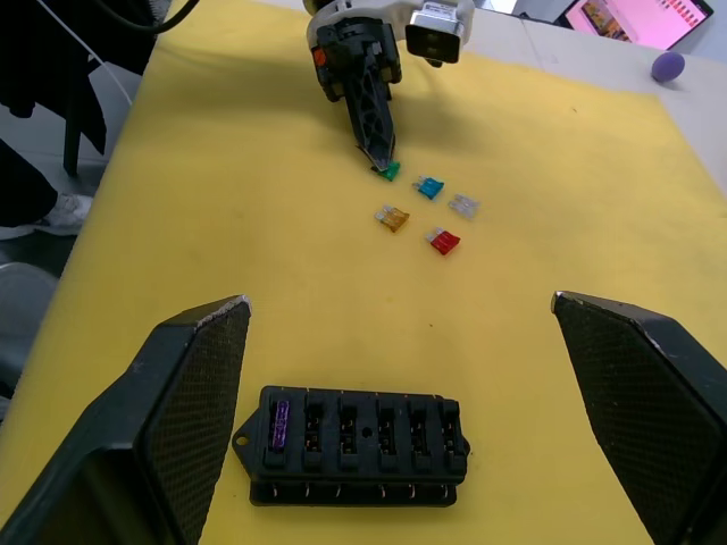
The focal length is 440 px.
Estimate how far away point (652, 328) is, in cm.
7.3
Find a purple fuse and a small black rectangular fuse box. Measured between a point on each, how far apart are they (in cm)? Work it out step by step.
Purple fuse: at (281, 414), depth ≈ 18.3 cm
Small black rectangular fuse box: at (314, 447), depth ≈ 17.9 cm
Offset across the image ≈ 1.9 cm
Depth offset = 18.3 - 17.9 = 0.4 cm
Distance = sqrt(offset across the image^2 + depth offset^2) = sqrt(1.9^2 + 0.4^2) = 1.9 cm
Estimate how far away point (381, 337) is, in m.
0.236
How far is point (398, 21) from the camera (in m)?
0.311
